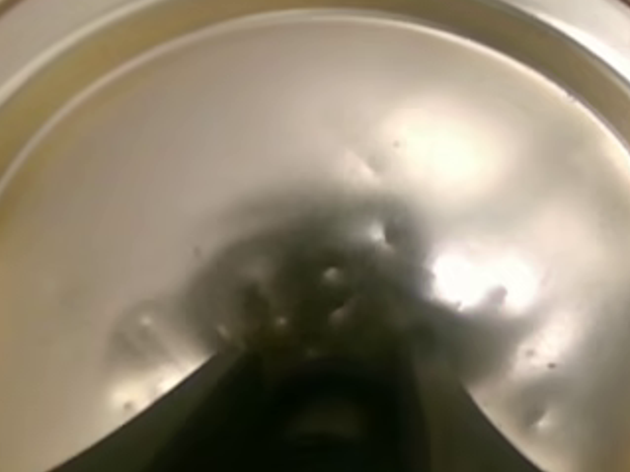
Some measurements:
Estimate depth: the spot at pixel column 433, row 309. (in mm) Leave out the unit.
139

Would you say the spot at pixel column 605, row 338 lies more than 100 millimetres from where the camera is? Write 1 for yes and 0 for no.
1

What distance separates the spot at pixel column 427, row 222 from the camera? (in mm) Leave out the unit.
136

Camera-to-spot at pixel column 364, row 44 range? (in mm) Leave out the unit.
131

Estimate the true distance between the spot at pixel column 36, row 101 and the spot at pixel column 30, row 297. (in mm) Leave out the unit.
35

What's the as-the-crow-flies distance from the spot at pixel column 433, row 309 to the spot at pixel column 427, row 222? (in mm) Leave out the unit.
16

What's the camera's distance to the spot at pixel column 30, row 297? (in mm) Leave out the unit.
146

